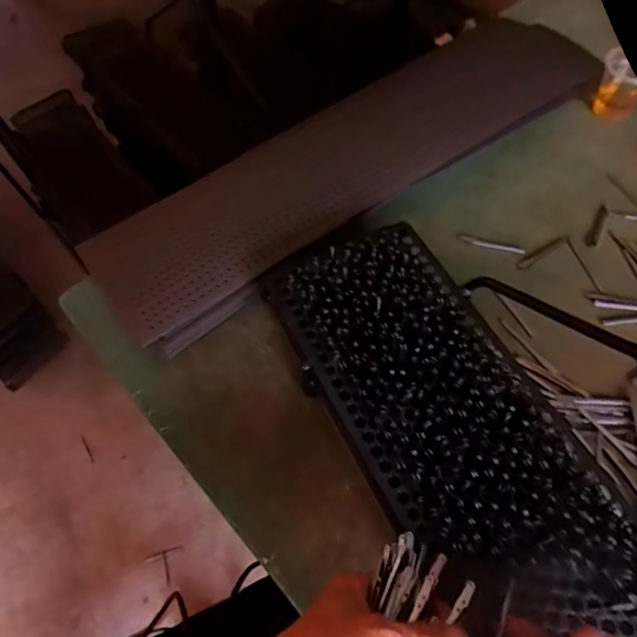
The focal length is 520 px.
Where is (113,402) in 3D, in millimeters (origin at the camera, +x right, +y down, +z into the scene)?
(-419, 172, 1060)

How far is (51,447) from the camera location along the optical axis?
102.2 cm

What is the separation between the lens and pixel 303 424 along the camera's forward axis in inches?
18.07

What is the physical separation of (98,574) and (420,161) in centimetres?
87.5

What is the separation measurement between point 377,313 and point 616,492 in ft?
0.791

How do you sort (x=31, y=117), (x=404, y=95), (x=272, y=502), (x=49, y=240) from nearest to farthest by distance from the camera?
1. (x=272, y=502)
2. (x=404, y=95)
3. (x=31, y=117)
4. (x=49, y=240)

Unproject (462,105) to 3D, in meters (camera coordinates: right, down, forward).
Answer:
(0.167, -0.246, 0.598)

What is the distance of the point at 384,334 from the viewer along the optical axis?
400 millimetres

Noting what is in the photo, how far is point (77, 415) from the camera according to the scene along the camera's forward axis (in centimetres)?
105.1

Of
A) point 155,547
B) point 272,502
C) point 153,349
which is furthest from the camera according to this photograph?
point 155,547

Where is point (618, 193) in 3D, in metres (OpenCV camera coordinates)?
(0.338, -0.141, 0.583)

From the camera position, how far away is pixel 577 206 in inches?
22.60

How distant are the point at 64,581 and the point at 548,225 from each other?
0.957m

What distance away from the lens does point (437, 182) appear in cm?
59.8

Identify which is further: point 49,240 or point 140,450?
point 49,240

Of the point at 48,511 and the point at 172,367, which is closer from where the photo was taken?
the point at 172,367

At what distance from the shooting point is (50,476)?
998 millimetres

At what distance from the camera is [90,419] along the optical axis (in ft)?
3.439

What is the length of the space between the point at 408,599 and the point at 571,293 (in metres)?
0.346

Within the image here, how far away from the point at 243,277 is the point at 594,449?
0.342 m

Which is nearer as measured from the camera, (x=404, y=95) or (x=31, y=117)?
(x=404, y=95)

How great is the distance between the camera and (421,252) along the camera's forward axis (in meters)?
0.464

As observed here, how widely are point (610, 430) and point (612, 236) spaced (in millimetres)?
219
